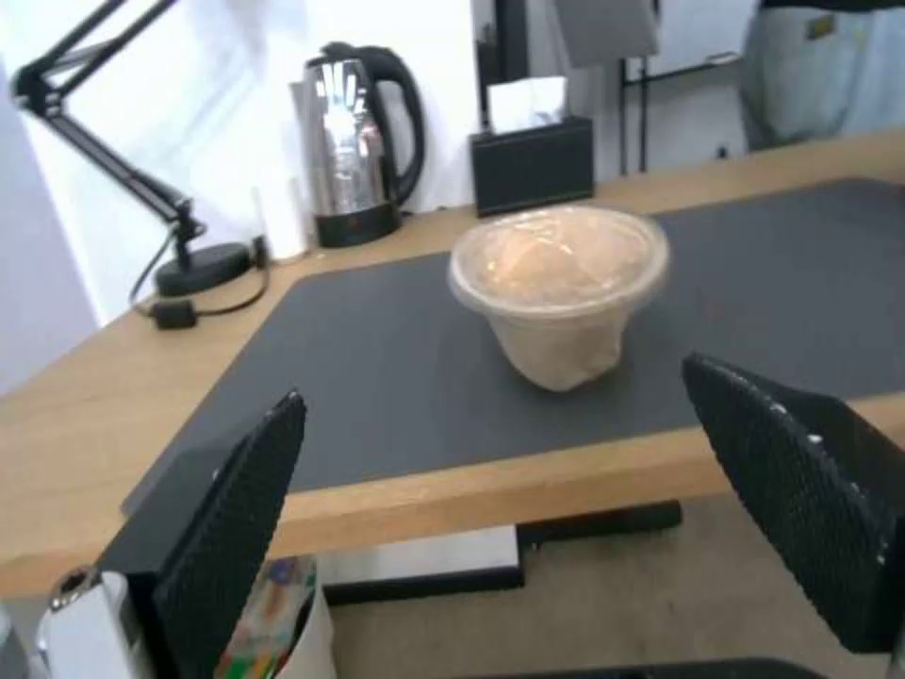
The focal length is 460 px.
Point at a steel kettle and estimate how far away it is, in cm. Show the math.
Pixel: (359, 190)
Opposite edges: (304, 150), (423, 130)
Size in pixels = sqrt((423 - 304)^2 + (150 - 130)^2) = 121 px
Real size: about 19.5 cm
Distance = focal length * real size / size in pixels = 460 * 19.5 / 121 = 74.1 cm
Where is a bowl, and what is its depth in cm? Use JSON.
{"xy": [557, 276], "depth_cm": 37.9}
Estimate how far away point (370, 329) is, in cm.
43.7
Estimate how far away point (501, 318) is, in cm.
26.9
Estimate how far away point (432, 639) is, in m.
1.085
